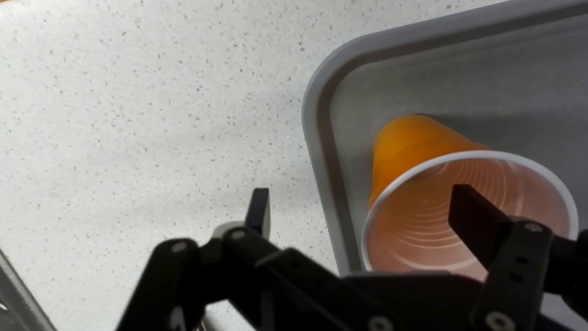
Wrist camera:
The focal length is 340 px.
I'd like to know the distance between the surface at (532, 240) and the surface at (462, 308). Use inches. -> 1.7
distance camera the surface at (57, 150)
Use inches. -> 11.8
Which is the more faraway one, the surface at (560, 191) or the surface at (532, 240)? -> surface at (560, 191)
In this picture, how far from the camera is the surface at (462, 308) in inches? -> 3.3
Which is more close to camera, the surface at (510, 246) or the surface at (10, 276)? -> surface at (510, 246)
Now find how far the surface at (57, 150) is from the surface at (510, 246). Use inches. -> 13.5
